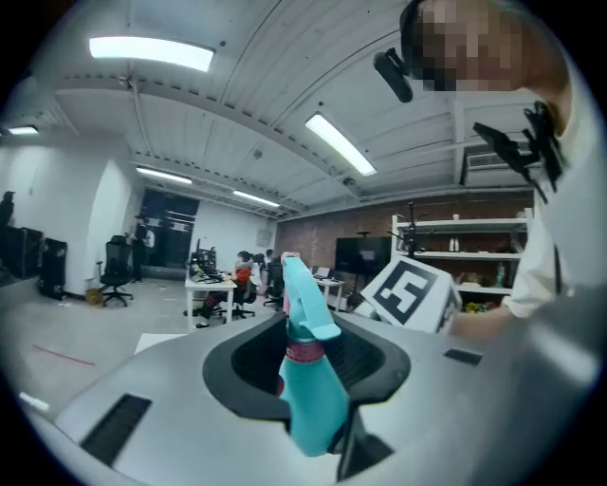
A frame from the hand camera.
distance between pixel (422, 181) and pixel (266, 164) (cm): 334
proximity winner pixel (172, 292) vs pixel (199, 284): pixel (199, 284)
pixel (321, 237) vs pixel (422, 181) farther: pixel (321, 237)
